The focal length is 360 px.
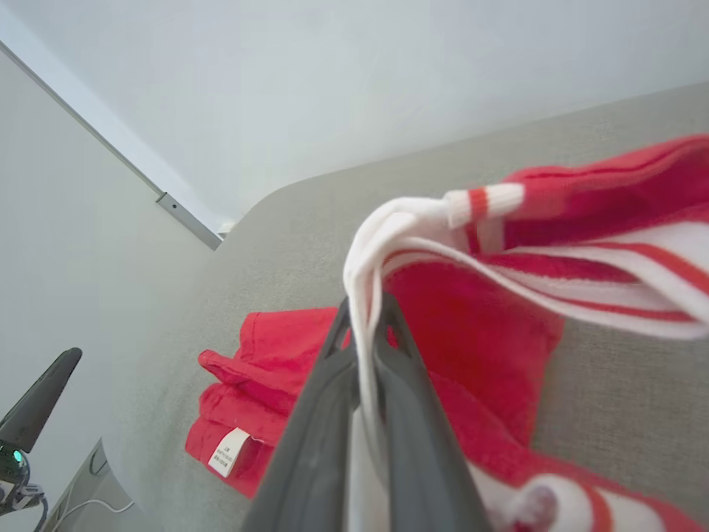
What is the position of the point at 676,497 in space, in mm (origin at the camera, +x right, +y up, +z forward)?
(122, -88, 125)

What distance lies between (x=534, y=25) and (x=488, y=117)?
14.2 cm

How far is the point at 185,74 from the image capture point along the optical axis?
0.789 m

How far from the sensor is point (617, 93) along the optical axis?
44.1 centimetres

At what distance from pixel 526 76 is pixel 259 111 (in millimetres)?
533

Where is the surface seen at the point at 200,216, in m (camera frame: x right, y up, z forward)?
(-0.493, 0.158, 1.208)

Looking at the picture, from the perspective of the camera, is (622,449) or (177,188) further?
(177,188)

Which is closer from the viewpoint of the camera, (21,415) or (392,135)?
(21,415)

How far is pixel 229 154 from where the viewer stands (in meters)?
0.952

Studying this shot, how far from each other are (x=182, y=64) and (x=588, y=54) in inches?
29.70

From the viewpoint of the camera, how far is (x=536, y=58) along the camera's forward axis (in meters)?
0.458

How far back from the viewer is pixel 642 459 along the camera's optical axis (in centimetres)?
13.7

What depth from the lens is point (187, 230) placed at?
1210 mm

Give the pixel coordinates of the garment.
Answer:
(611, 213)

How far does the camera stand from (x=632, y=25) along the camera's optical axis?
381mm

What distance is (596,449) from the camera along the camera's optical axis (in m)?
0.149

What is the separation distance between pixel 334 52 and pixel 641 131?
0.493 m

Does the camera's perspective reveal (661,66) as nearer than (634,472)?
No
